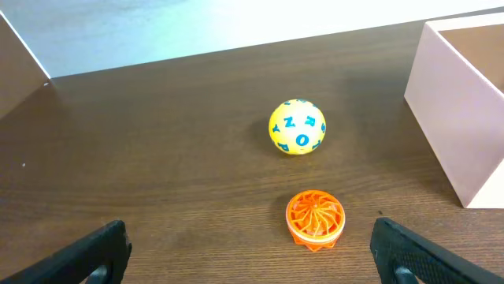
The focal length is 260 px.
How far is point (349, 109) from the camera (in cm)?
36.6
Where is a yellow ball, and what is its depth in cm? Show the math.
Location: (296, 119)
Edges: (269, 127), (325, 127)
Span in the image = 325 - 269 = 56 px
Physical span ≈ 6.2 cm
Distance = focal length · physical span / span in the image = 260 · 6.2 / 56 = 28.8 cm
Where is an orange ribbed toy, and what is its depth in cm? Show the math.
Location: (313, 212)
Edges: (308, 190), (323, 247)
Span in the image = √((323 - 308)² + (247 - 190)²) = 59 px
Physical span ≈ 5.3 cm
Distance = focal length · physical span / span in the image = 260 · 5.3 / 59 = 23.4 cm
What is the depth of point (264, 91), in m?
0.439
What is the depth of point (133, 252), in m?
0.257
